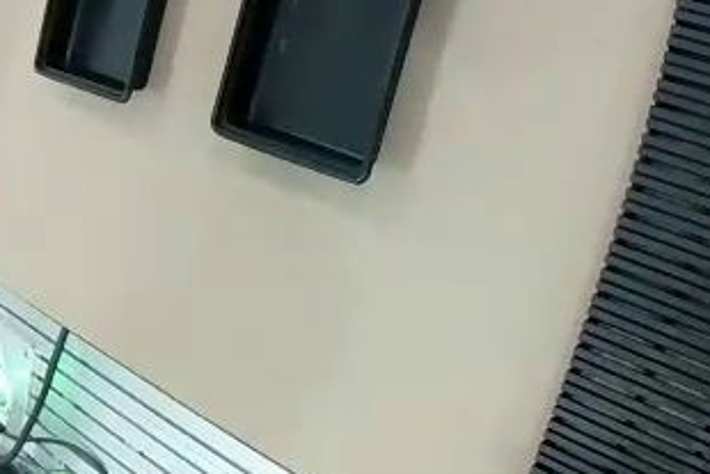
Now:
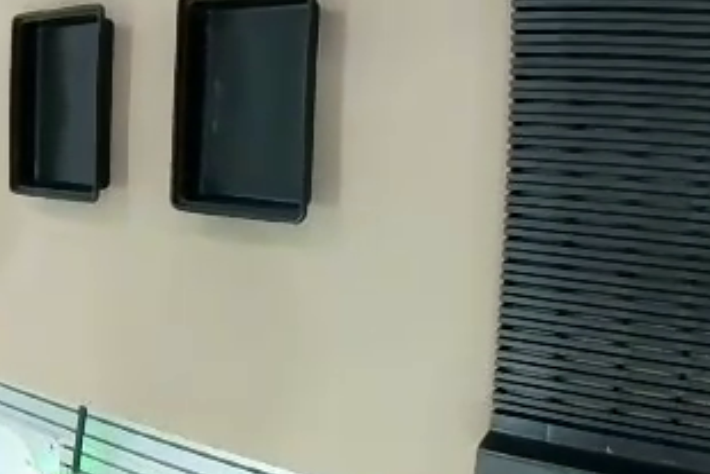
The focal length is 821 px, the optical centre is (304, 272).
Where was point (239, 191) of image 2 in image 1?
[294, 128]
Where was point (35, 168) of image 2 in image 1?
[67, 50]
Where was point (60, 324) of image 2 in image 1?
[59, 230]
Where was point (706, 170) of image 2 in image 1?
out of view
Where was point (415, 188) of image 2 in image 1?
[506, 178]
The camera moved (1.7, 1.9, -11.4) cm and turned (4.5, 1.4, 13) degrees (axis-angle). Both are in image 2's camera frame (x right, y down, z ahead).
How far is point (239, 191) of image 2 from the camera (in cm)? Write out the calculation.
In image 1: (294, 128)
Lens distortion: small
Without the rotation = (294, 128) rotated by (-4.5, -1.4, -13) degrees = (250, 201)
Disparity in x = 250 - 239 = 11 px
Pixels from centre = 250 - 304 = -54 px
Depth = (focal length * move right - pixels from centre * move ahead) / disparity = (821 * 1.7 - (-54) * (-11.4)) / 11 = (1395.7 - 615.6) / 11 = 780.1 / 11 = 70.9 cm
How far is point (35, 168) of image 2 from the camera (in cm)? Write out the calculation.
In image 1: (67, 50)
Lens distortion: too large to triangulate
Depth by eye ~ 84.7 cm
